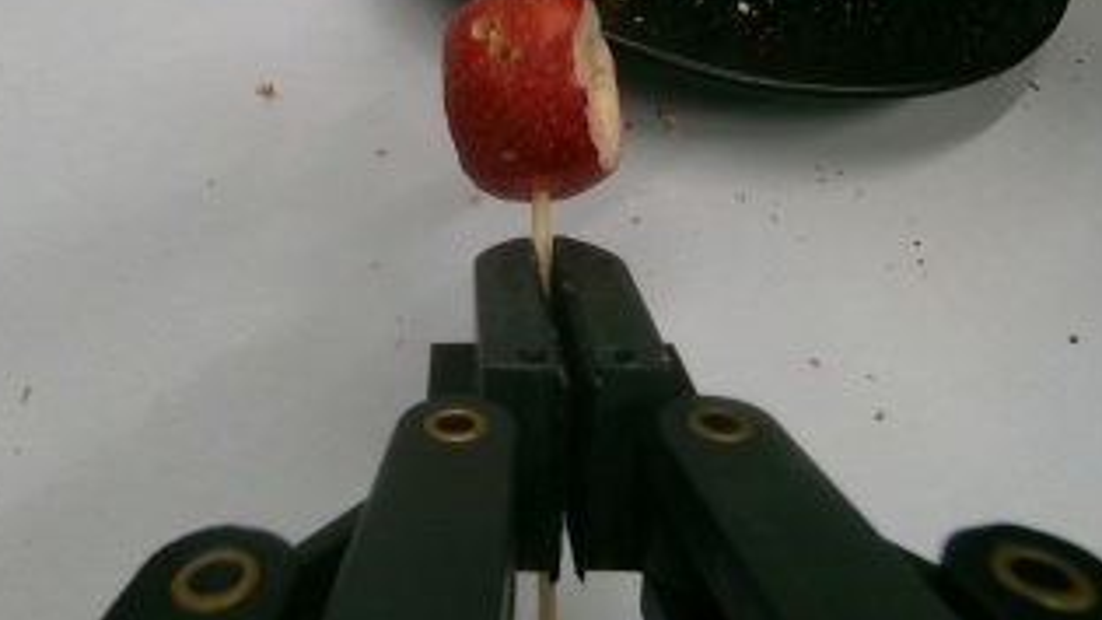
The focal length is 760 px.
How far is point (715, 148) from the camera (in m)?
0.185
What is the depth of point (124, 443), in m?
0.129
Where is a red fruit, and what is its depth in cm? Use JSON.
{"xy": [530, 64], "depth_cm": 9.0}
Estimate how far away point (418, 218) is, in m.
0.163
